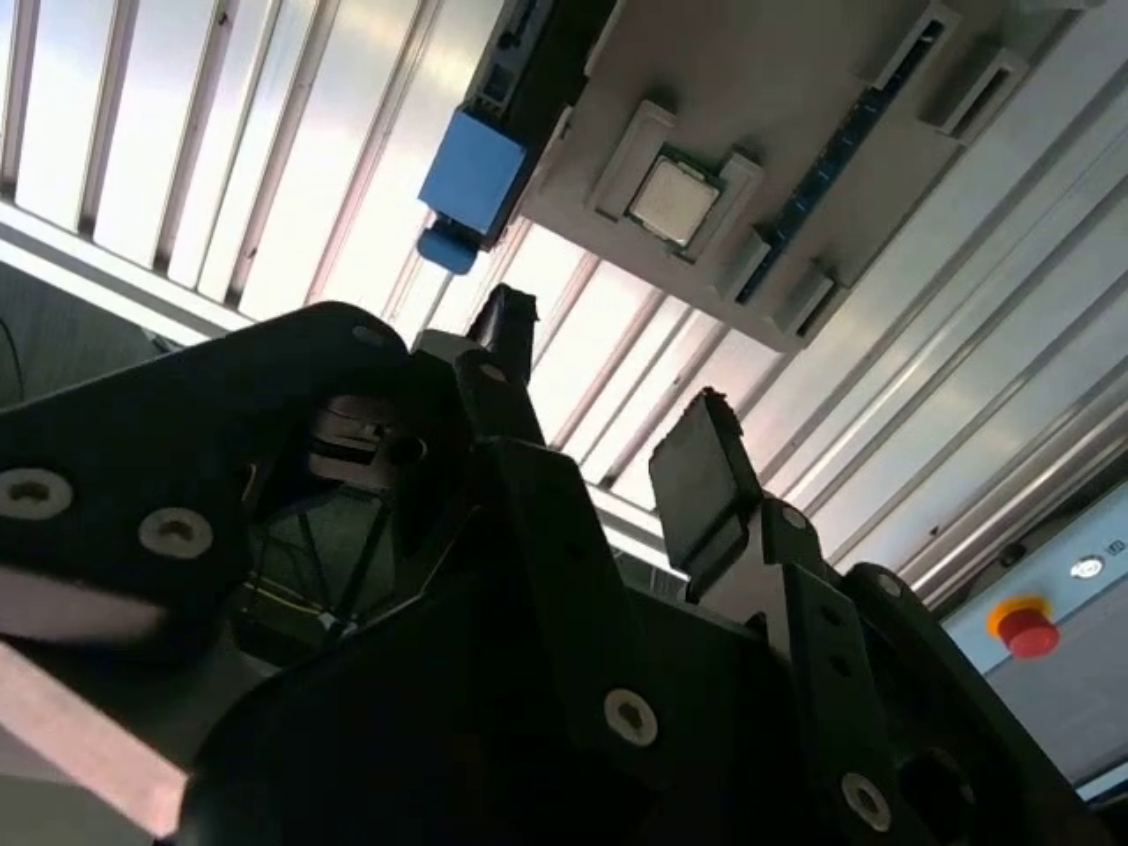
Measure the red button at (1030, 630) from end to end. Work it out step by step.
Real size ≈ 2.7 cm
Edge pixels: (1010, 651), (1044, 617)
Apparent size = √((1044 − 1010)² + (651 − 617)²) = 48 px
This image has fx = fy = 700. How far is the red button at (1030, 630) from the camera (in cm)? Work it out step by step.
Distance from the camera = focal length × real size ÷ apparent size = 700 × 2.7 ÷ 48 = 39.4 cm
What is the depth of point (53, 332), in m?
1.328
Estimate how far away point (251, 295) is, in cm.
37.9
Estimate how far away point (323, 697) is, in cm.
6.1
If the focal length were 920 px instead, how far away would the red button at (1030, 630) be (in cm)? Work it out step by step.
Distance from the camera = focal length × real size ÷ apparent size = 920 × 2.7 ÷ 48 = 51.8 cm
